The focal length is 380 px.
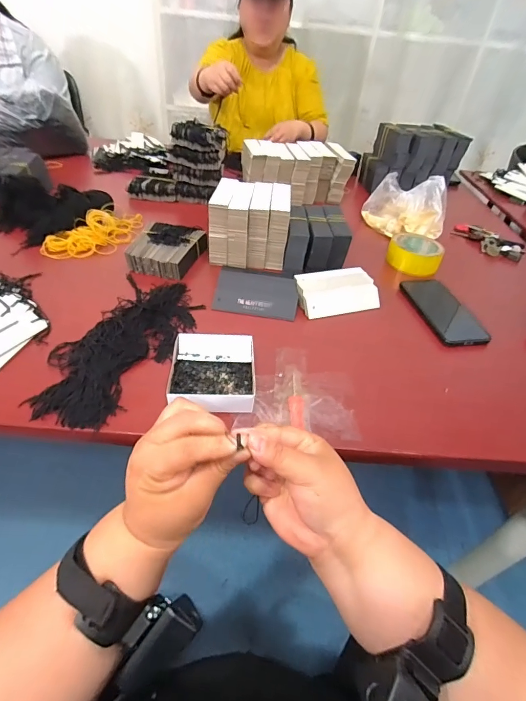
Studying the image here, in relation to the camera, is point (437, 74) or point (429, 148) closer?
point (429, 148)

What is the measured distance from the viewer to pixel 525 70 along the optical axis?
1489 millimetres

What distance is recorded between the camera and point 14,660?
0.265 meters

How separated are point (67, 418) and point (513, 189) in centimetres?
115.2

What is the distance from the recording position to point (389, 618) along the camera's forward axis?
0.271 metres

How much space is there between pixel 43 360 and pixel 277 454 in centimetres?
34.7

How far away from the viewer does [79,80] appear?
1.585m

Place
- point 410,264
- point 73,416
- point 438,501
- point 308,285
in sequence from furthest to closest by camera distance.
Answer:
1. point 438,501
2. point 410,264
3. point 308,285
4. point 73,416

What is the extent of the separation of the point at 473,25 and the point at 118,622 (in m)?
2.037

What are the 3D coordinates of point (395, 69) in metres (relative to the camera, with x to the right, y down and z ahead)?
(0.537, -1.135, 1.535)

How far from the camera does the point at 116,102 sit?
1.652 m

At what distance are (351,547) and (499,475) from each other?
1101mm

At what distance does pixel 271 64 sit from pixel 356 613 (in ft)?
5.218

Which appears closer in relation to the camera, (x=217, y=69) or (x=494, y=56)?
(x=217, y=69)

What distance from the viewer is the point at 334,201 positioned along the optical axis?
91.5 centimetres

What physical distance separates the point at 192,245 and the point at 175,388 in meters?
0.315

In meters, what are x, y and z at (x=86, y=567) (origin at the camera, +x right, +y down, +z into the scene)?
(-0.137, 0.167, 0.293)

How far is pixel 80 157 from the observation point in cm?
102.6

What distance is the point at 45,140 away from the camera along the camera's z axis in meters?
0.958

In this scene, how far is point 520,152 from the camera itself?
1.464 m

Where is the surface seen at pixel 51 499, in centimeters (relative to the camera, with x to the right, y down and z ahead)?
(-67.9, 47.8, 122.0)

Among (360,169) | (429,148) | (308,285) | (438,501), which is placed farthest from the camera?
(438,501)
